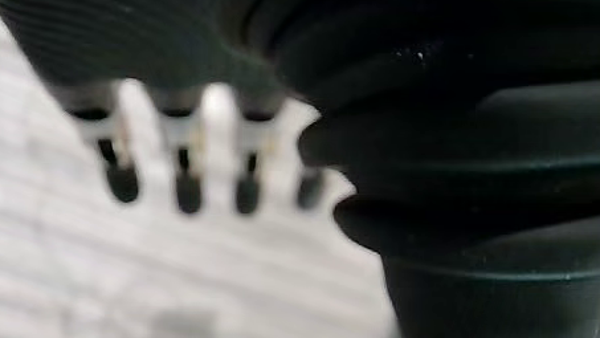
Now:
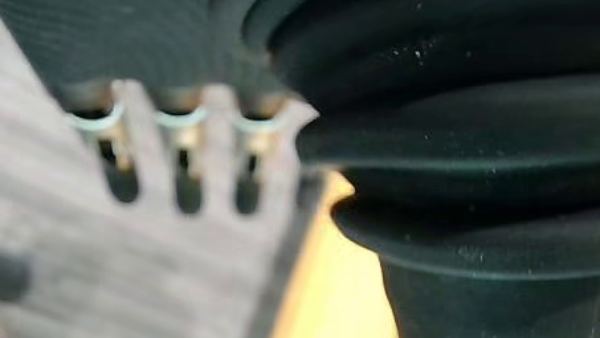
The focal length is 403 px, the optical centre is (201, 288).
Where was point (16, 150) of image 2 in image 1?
[106, 267]
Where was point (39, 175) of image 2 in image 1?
[126, 286]
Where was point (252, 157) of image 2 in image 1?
on the gripper
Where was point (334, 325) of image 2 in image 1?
out of view
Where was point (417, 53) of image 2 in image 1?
on the gripper
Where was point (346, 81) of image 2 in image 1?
on the gripper
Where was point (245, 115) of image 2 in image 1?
on the gripper
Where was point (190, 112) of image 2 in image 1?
on the gripper
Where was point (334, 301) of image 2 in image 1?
out of view
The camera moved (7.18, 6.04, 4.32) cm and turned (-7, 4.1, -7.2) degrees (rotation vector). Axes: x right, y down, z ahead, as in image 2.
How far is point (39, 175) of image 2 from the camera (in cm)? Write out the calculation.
Match in image 1: (126, 286)
Lens distortion: small
Without the rotation = (126, 286) rotated by (7, -4.1, 7.2) degrees = (99, 225)
Shift in x = 99 - 39 = 60 px
Pixels from centre = 99 - 201 = -102 px
Depth = (focal length * move right - pixels from centre * move ahead) / shift = (403 * 7.18 - (-102) * 4.32) / 60 = (2893.54 - (-440.64)) / 60 = 3334.18 / 60 = 55.6 cm
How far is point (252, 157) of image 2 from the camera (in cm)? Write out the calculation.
Match in image 1: it moves with the camera, so can't triangulate
Depth by eye ≈ 15.3 cm
